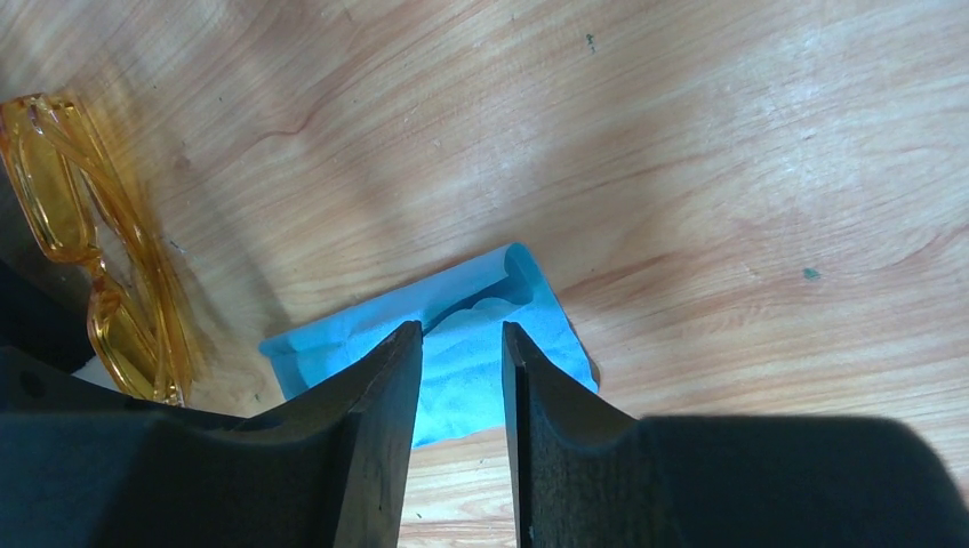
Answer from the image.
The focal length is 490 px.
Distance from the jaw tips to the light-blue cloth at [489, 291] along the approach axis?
0.017 m.

